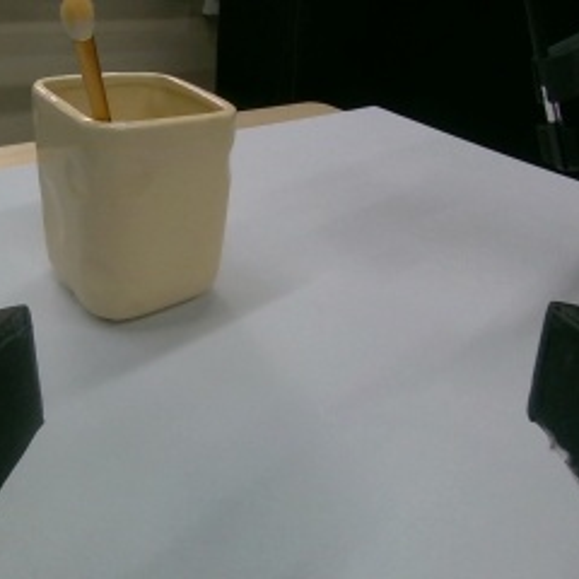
- More than 2 inches wide: is that true of the cup? Return a boolean.
- true
- What is the direct line distance between the brush @ column 75, row 30 and the cup @ column 133, row 170?
- 2.3 inches
- Where along the depth axis is the cup, counting from the camera?
- 9.0 inches
